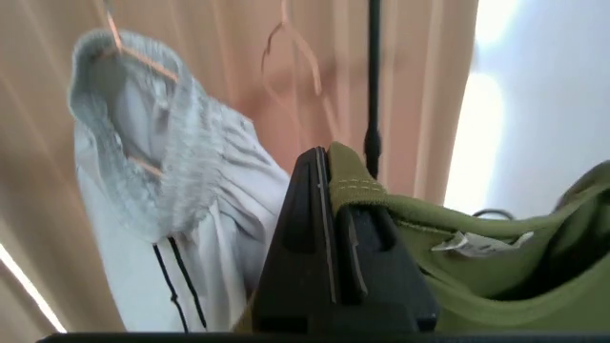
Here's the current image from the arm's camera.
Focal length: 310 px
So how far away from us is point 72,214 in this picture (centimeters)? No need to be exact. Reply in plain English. Seen from the camera, point 72,214 lies at a depth of 56cm.
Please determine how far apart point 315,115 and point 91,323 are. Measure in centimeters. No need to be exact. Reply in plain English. The segment joining point 315,115 and point 91,323 has a length of 68cm.
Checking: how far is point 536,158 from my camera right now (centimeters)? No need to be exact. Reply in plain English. In camera coordinates, point 536,158 has a depth of 108cm.
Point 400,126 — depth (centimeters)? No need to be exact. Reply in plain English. The distance between the lens and point 400,126 is 96cm.
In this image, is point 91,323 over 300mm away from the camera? Yes.
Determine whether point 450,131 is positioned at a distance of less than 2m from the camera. Yes.
